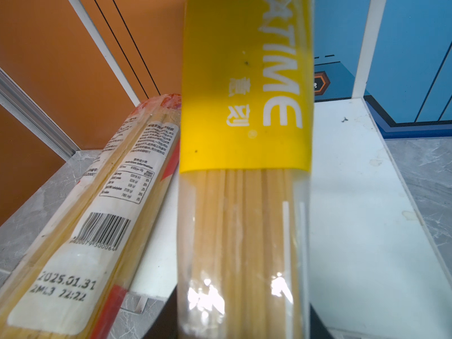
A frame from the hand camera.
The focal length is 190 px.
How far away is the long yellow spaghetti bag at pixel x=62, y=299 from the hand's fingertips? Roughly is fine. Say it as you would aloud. ten centimetres
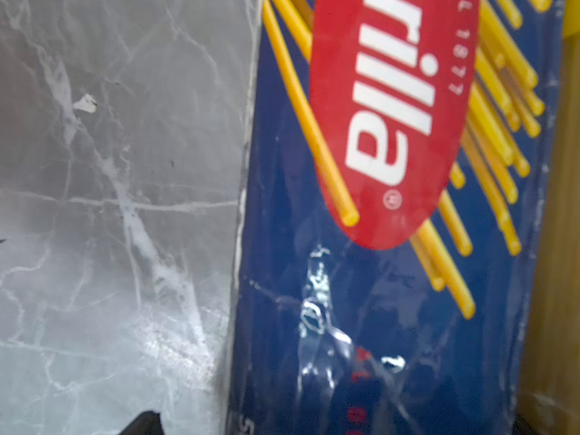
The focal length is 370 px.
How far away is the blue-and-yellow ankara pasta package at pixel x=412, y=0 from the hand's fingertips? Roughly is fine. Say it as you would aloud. ten centimetres
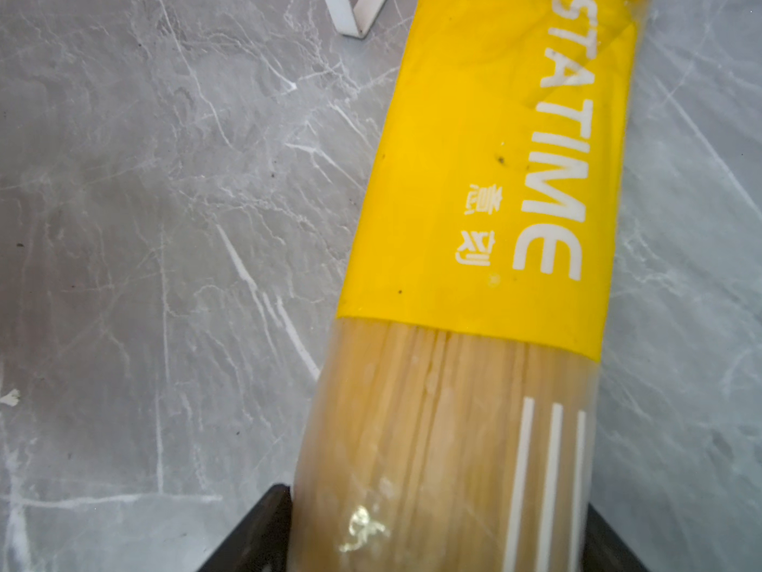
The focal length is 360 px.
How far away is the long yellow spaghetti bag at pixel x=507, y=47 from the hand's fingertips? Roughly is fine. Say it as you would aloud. thirteen centimetres
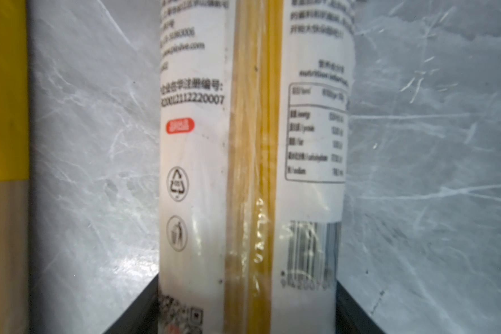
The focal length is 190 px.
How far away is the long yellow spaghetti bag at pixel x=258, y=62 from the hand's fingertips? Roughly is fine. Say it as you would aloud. nine centimetres
